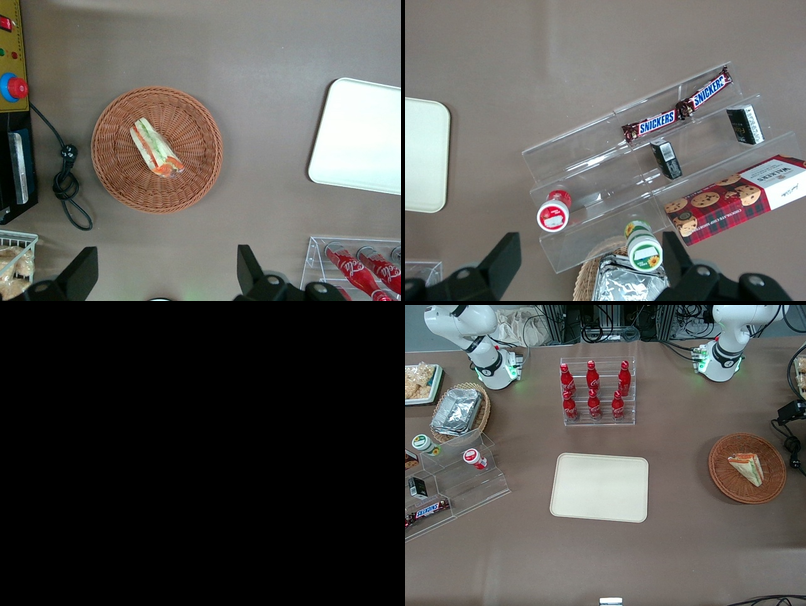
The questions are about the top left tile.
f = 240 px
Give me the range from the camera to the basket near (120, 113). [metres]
0.552

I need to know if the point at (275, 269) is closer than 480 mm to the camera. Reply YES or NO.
NO

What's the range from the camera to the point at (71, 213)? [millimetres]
623

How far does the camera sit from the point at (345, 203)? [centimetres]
64.7

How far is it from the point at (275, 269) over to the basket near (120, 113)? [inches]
23.0

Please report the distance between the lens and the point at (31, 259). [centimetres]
59.0

